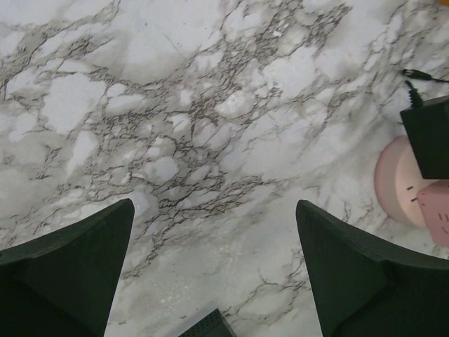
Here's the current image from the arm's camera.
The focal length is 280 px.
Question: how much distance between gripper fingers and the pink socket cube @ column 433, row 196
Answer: 22.9cm.

